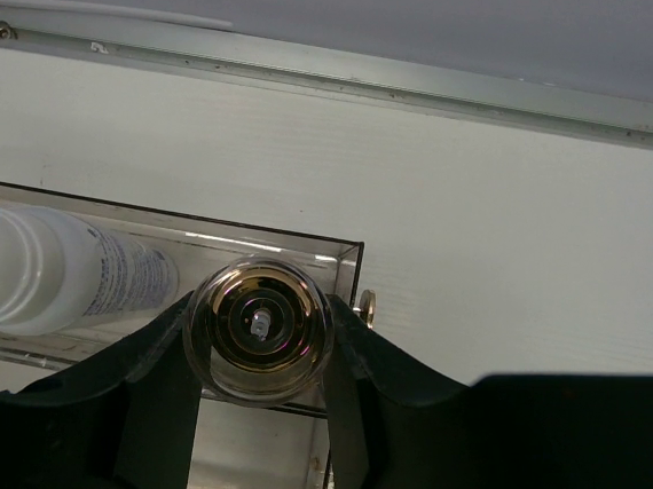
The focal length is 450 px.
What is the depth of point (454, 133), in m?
0.274
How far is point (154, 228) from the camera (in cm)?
26.8
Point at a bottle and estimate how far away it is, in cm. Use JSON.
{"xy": [30, 269], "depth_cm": 12.1}
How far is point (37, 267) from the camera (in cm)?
12.3
